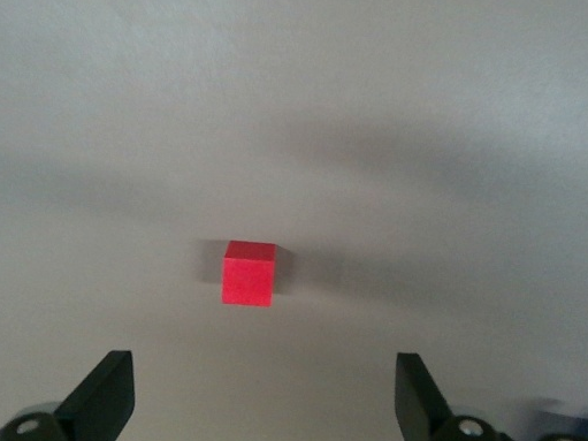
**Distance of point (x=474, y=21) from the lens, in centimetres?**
About 27.3 centimetres from the camera.

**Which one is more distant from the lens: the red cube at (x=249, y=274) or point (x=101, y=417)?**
the red cube at (x=249, y=274)

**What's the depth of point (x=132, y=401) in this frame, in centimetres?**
Roughly 15.5 centimetres from the viewpoint.

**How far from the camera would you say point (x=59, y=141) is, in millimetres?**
Around 294 millimetres.

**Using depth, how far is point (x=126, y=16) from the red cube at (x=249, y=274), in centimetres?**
roughly 17.9 centimetres

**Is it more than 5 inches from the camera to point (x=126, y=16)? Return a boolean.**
true

